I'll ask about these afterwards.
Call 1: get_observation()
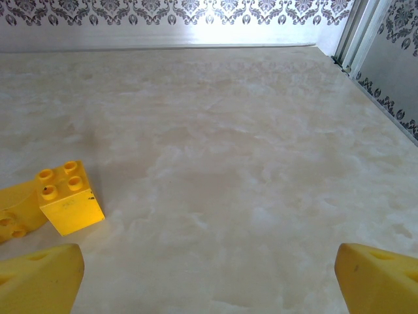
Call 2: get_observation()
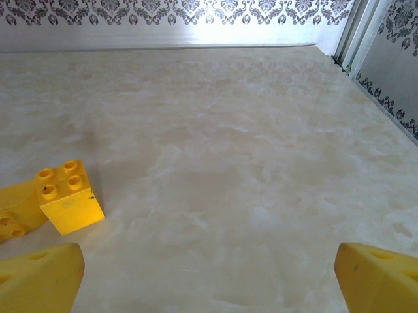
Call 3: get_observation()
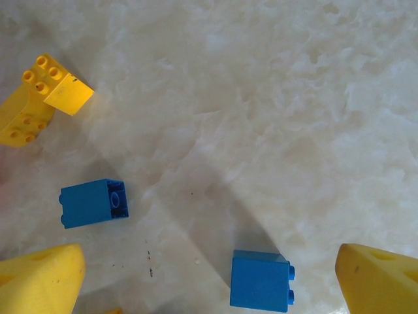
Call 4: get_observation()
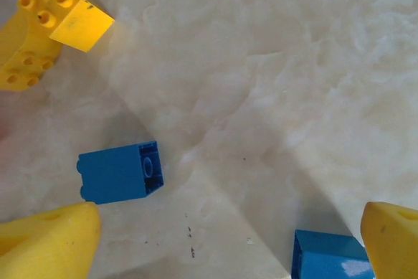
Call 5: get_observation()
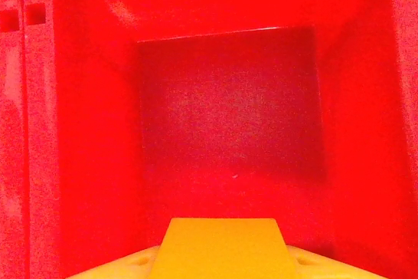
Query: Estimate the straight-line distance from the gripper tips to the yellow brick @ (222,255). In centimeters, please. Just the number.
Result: 2.3
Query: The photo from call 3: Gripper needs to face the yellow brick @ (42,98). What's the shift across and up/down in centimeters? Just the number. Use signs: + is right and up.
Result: [-13.5, 2.7]
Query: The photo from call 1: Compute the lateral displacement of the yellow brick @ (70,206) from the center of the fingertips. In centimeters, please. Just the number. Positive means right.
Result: -9.4
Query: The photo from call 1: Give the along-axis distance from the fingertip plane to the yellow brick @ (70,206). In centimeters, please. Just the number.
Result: 7.3
